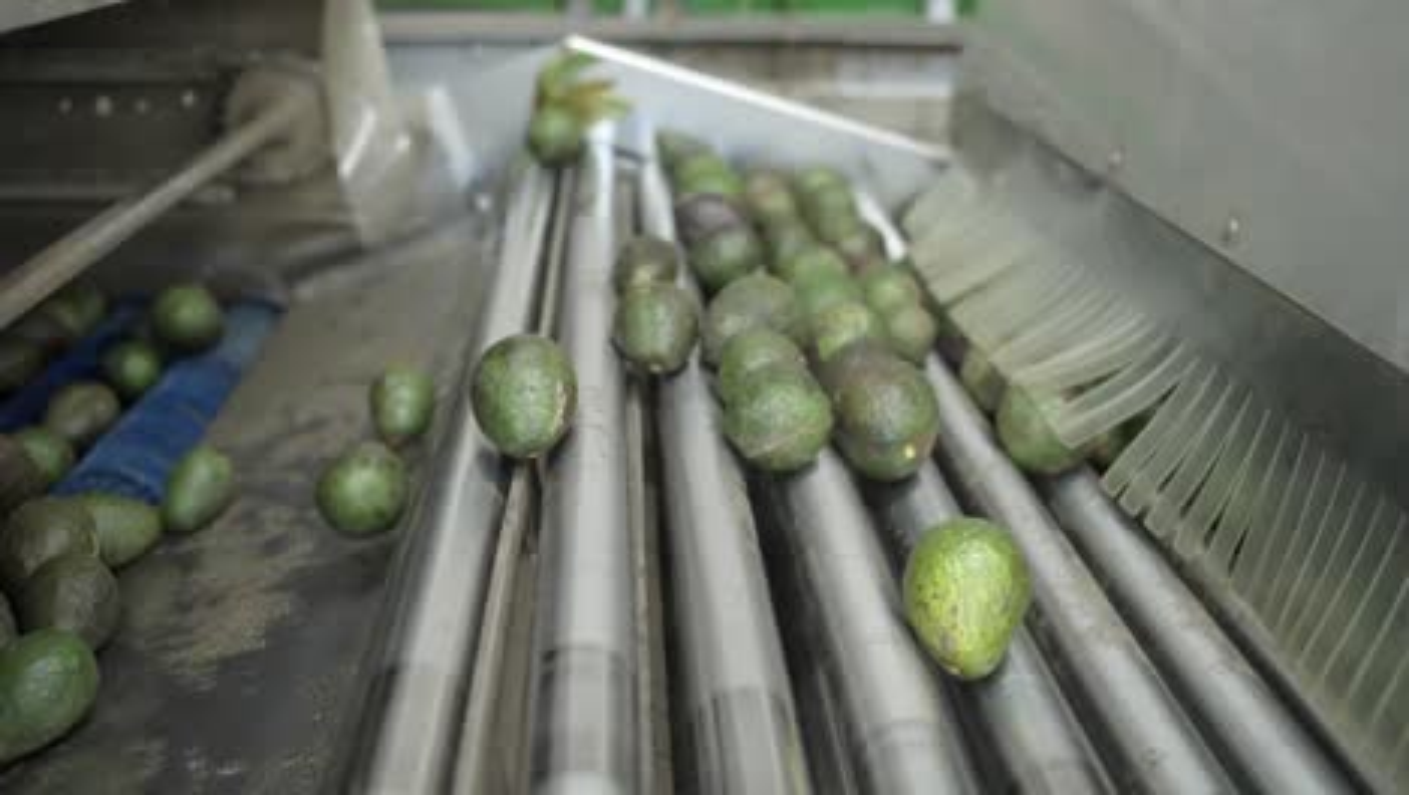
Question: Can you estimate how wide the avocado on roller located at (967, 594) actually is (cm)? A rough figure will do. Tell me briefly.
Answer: Probably around 7 cm.

